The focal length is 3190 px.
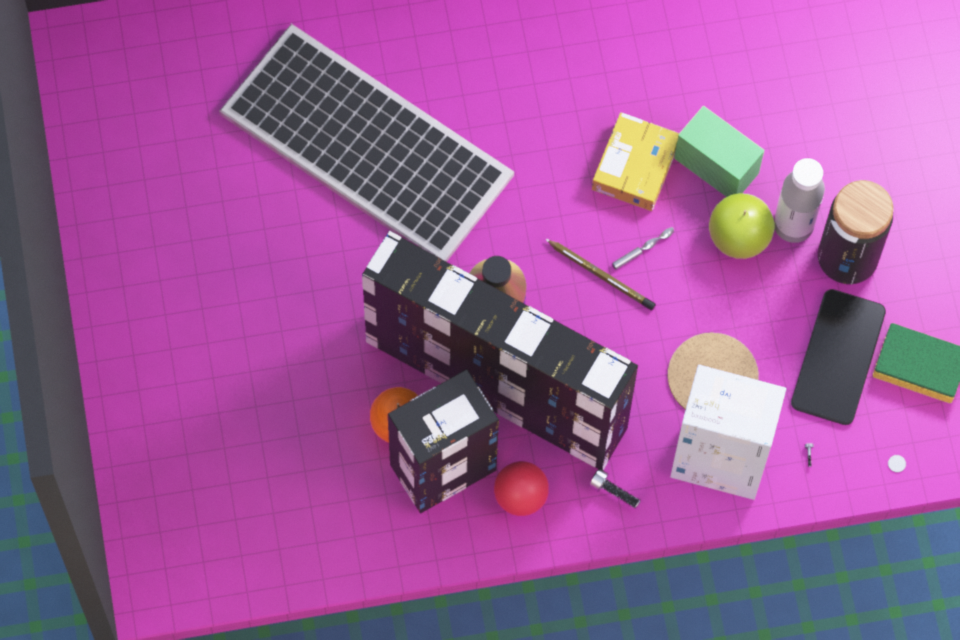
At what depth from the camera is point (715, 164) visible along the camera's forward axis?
3397 mm

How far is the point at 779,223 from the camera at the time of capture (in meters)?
3.41

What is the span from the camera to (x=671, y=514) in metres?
3.32

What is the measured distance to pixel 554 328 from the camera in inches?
125.13

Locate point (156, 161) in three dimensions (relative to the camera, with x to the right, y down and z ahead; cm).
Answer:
(-35.0, -17.2, 345.4)

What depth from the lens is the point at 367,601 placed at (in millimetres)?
3290

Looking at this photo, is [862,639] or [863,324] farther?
[862,639]

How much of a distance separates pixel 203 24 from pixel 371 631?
1.05 meters

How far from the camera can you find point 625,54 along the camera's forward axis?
3505 mm

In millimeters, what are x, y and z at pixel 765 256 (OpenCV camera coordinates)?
(307, -68, 3423)

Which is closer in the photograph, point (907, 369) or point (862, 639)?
point (907, 369)

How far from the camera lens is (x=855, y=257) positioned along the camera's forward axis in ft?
10.94

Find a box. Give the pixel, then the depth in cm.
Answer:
(443, 441), 316.9 cm

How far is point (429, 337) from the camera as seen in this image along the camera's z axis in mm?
3257

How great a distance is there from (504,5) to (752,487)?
625mm

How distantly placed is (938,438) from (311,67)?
30.97 inches

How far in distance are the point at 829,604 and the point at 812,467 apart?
0.96 metres

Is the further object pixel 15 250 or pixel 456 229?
pixel 456 229
